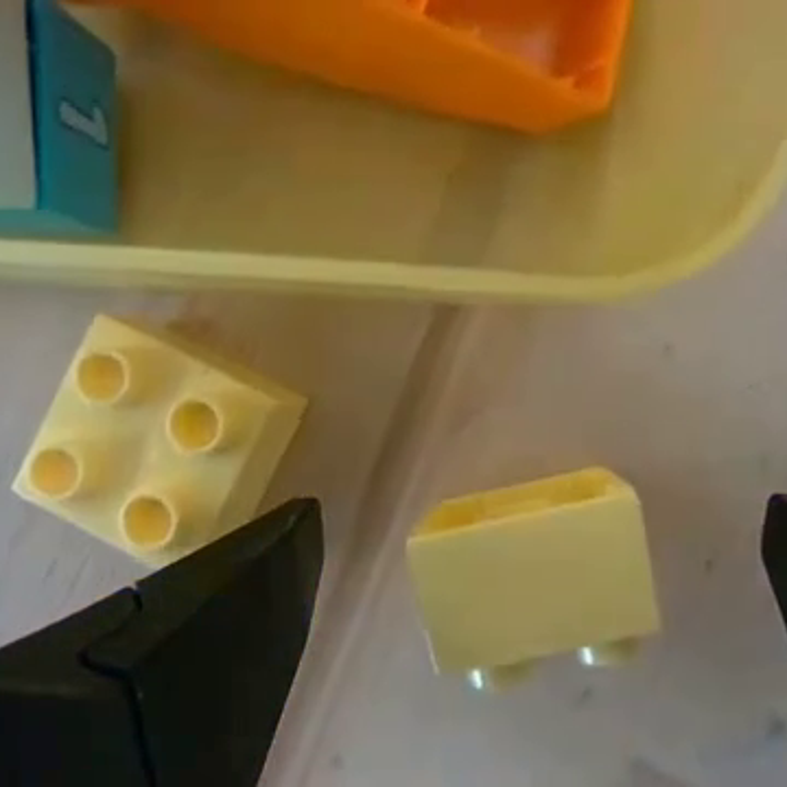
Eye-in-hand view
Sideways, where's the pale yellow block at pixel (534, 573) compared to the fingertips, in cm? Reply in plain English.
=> For the pale yellow block at pixel (534, 573): 0.3cm to the left.
